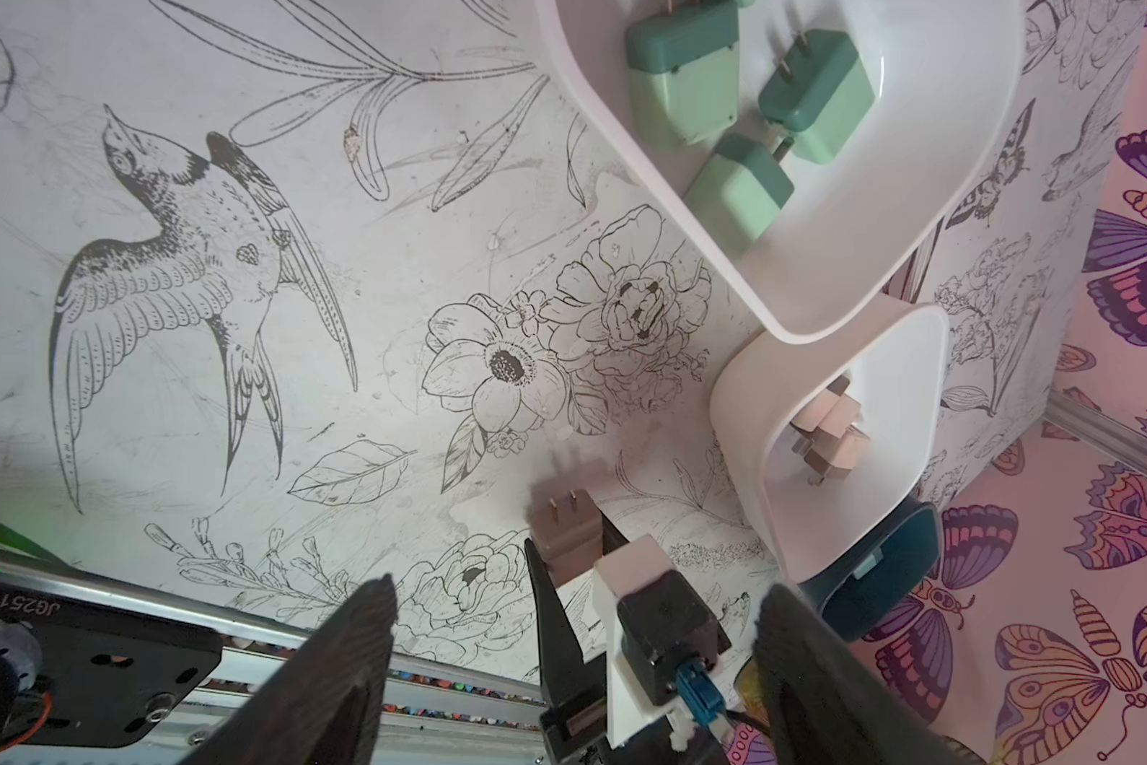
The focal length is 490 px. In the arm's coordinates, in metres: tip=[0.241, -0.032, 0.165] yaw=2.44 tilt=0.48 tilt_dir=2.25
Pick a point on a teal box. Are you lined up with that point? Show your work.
Teal box: pixel (681, 48)
Spot straight below the gripper: (415, 281)
Error right in the image ≈ 0.110 m
Error up in the image ≈ 0.082 m
Image right, in the arm's axes = (cos(yaw), sin(yaw)) = (cos(2.44), sin(2.44)) = (-0.764, 0.645)
Image up, in the arm's axes = (-sin(yaw), cos(yaw)) = (-0.645, -0.764)
Move = error right × image right + error up × image up = 0.110 × (-0.764, 0.645) + 0.082 × (-0.645, -0.764) = (-0.137, 0.008) m
Goal = tip + move = (0.241, -0.032) + (-0.137, 0.008) = (0.104, -0.024) m
Distance to move = √((-0.137)² + 0.008²) = 0.137 m
Lined up (within 0.02 m)? 0.137 ≥ 0.02, so no
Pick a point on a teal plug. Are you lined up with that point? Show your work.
Teal plug: pixel (815, 97)
Spot straight below the gripper: (415, 281)
Error right in the image ≈ 0.190 m
Error up in the image ≈ 0.062 m
Image right, in the arm's axes = (cos(yaw), sin(yaw)) = (cos(2.44), sin(2.44)) = (-0.764, 0.645)
Image up, in the arm's axes = (-sin(yaw), cos(yaw)) = (-0.645, -0.764)
Move = error right × image right + error up × image up = 0.190 × (-0.764, 0.645) + 0.062 × (-0.645, -0.764) = (-0.185, 0.075) m
Goal = tip + move = (0.241, -0.032) + (-0.185, 0.075) = (0.056, 0.043) m
Distance to move = √((-0.185)² + 0.075²) = 0.200 m
Lined up (within 0.02 m)? 0.200 ≥ 0.02, so no
